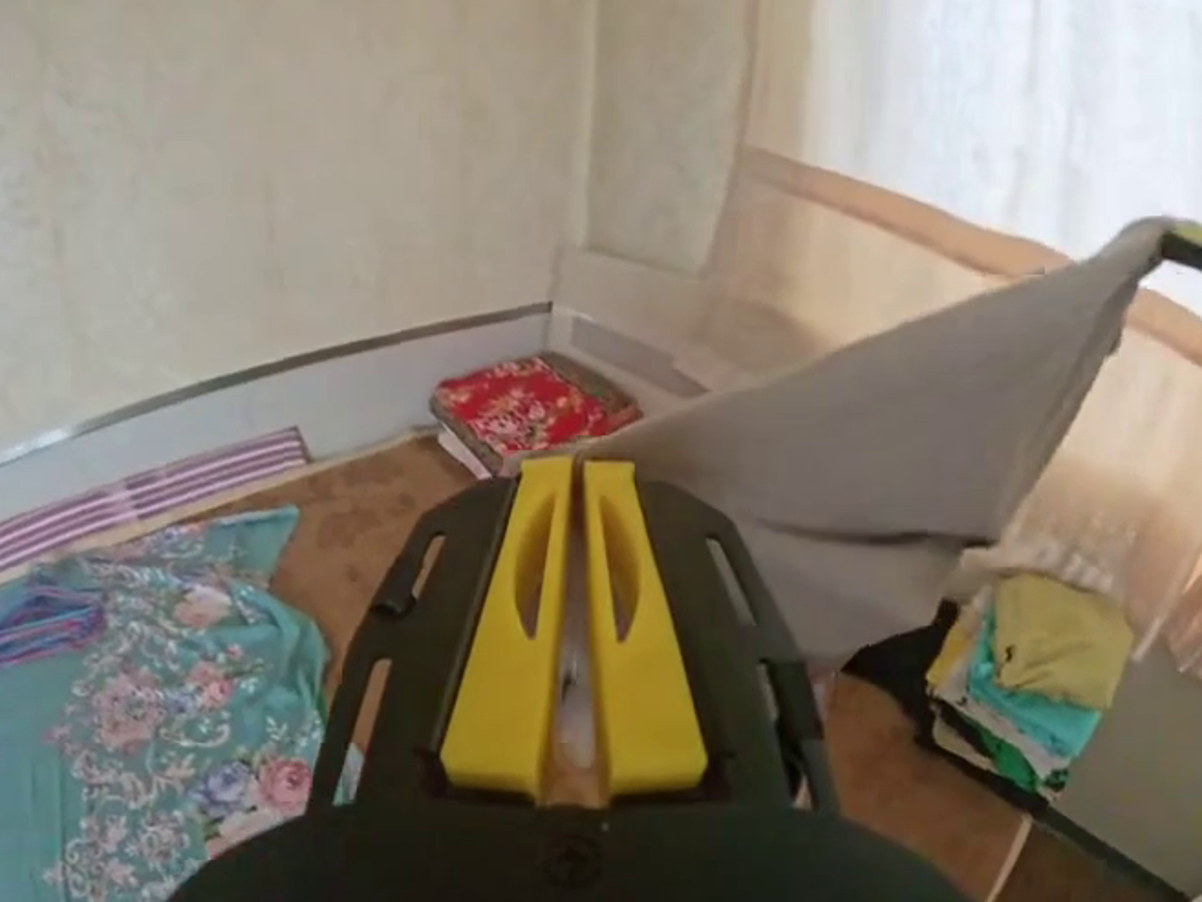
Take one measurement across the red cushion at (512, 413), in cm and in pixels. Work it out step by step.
Real size ≈ 63.6 cm
Edge pixels: (443, 437), (609, 382)
Apparent size = √((609 - 443)² + (437 - 382)²) = 175 px
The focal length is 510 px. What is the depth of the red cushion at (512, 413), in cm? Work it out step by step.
Distance from the camera = focal length × real size / apparent size = 510 × 63.6 / 175 = 185.3 cm
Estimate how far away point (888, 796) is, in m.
0.816
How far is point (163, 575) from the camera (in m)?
1.201
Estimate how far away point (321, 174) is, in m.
1.308
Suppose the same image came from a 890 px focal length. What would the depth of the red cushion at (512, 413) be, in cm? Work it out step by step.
Distance from the camera = focal length × real size / apparent size = 890 × 63.6 / 175 = 323.5 cm
